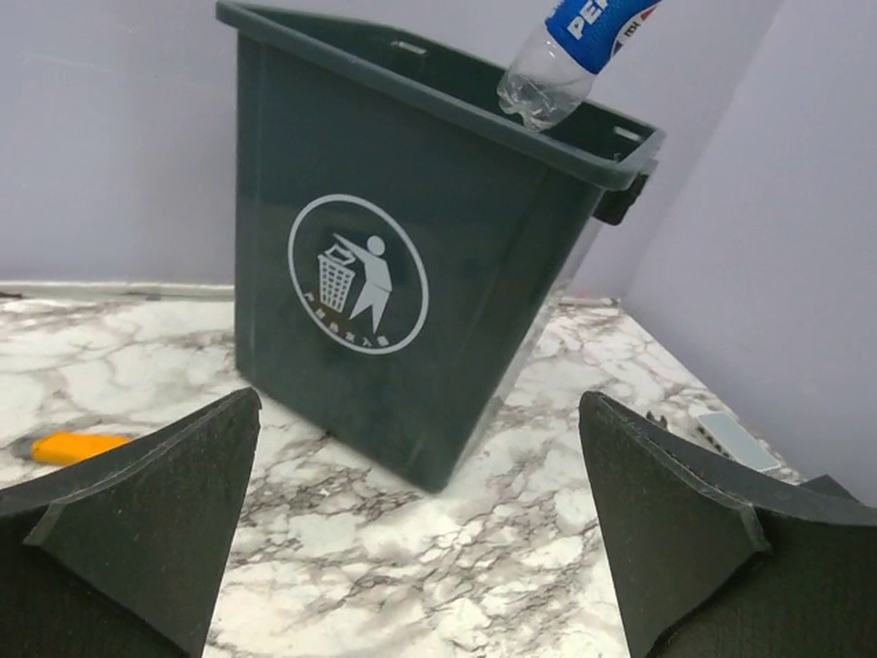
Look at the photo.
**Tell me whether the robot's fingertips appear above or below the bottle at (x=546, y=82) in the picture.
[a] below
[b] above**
a

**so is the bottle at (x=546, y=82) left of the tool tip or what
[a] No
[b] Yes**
a

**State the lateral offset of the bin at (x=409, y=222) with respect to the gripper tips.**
left by 1.7 centimeters

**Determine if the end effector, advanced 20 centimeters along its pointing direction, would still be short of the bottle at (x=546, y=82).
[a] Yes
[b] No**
a

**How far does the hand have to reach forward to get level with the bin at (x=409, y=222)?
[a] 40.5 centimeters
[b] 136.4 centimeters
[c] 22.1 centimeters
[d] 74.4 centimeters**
c

